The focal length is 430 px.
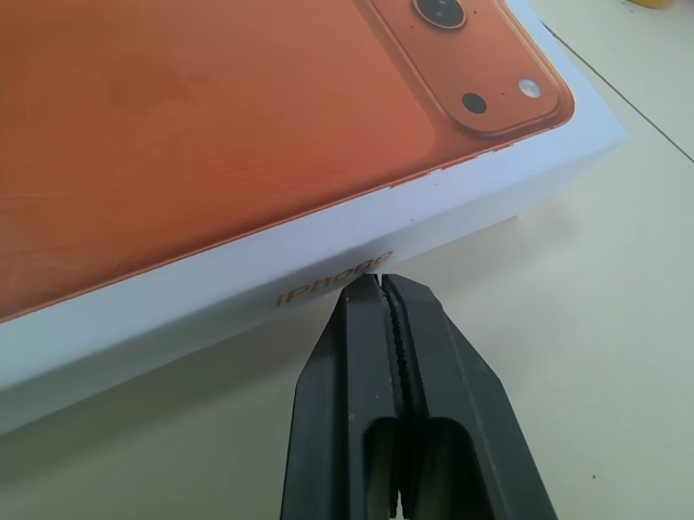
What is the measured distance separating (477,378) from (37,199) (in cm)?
8.2

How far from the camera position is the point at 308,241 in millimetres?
81

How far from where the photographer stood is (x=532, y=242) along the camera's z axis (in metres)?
0.15

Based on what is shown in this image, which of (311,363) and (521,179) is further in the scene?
(521,179)

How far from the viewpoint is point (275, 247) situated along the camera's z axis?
0.08 meters

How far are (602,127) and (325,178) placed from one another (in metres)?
0.08

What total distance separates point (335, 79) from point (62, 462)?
10.2 cm

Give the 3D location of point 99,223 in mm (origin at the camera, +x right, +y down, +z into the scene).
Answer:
(-44, -6, 77)

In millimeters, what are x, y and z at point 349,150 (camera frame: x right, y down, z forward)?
(2, -23, 91)

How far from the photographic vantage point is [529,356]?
4.99 inches

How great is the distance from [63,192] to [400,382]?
2.73 inches

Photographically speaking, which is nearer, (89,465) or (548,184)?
(89,465)

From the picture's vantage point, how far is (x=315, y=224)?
0.08 metres

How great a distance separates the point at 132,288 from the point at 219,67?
5.2 cm

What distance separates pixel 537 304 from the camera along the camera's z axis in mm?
138

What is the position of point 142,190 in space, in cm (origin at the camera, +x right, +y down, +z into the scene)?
(-3.8, -1.3, 8.0)

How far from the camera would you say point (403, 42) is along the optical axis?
0.11m

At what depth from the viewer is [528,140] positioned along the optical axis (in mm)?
103

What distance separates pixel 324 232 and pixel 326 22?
0.194 ft

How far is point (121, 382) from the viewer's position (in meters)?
0.09

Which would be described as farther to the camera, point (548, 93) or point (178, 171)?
point (548, 93)
